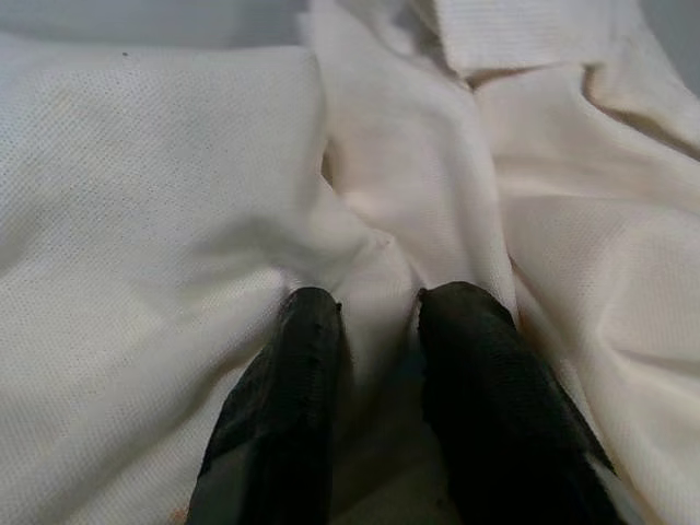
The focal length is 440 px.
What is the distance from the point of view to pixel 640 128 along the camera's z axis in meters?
0.096

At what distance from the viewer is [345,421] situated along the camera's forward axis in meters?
0.087

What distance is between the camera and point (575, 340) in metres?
0.075

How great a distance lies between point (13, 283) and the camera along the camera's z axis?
0.073m

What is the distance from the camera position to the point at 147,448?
78 millimetres

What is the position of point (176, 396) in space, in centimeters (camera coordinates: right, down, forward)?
(-3.1, 2.5, 7.9)

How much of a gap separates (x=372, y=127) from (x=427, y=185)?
1.8 centimetres

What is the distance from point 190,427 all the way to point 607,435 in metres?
0.073

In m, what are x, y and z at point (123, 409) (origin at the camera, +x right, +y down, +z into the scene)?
(-0.041, 0.027, 0.079)

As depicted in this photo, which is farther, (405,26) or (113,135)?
(405,26)

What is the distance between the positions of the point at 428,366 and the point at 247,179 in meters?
0.050

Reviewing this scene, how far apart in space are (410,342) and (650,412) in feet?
0.139

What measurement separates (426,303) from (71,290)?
2.57 inches

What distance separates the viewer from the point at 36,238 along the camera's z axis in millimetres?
74

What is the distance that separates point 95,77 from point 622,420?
0.340ft

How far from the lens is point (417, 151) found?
0.100 meters

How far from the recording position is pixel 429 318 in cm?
8.4

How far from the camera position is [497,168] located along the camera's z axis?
103 millimetres

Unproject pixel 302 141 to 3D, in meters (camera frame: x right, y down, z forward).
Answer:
(-0.009, -0.021, 0.081)

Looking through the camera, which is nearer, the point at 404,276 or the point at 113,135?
the point at 113,135

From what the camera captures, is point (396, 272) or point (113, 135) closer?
point (113, 135)
